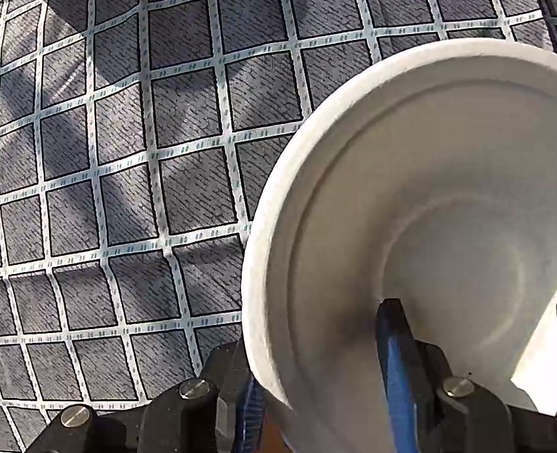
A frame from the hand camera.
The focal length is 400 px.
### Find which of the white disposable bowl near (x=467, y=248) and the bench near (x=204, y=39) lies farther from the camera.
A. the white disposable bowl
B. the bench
B

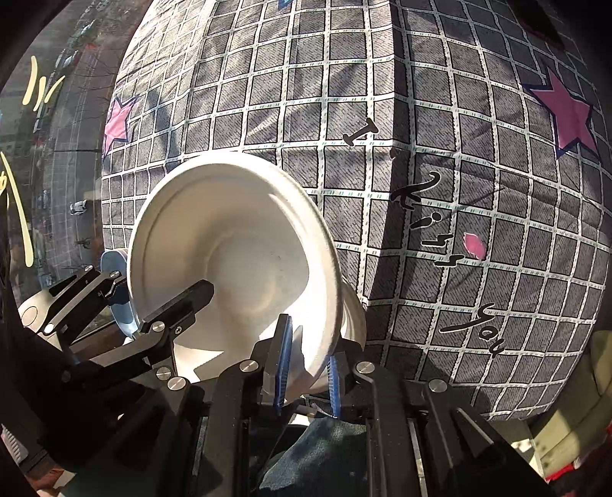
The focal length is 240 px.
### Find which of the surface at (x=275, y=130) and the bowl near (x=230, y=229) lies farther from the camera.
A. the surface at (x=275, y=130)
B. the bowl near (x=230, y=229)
A

